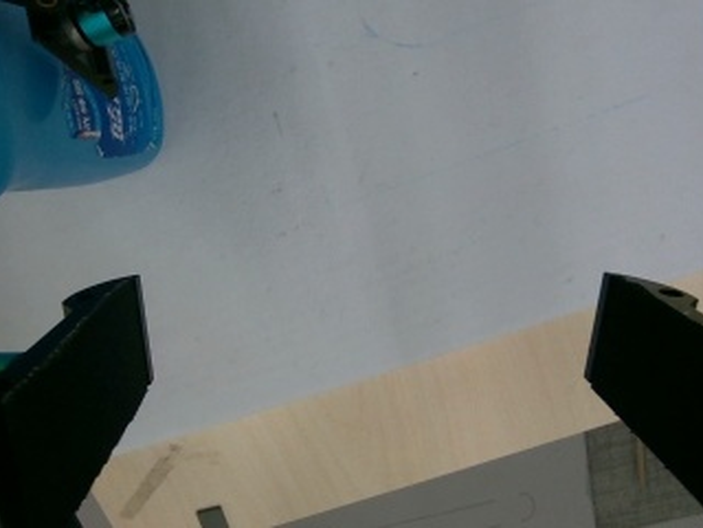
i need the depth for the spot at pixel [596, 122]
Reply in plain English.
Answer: 30.2 cm or so.
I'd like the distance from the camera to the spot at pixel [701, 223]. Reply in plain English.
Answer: That's 33.1 cm.
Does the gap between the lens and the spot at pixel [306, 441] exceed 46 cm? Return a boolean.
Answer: False
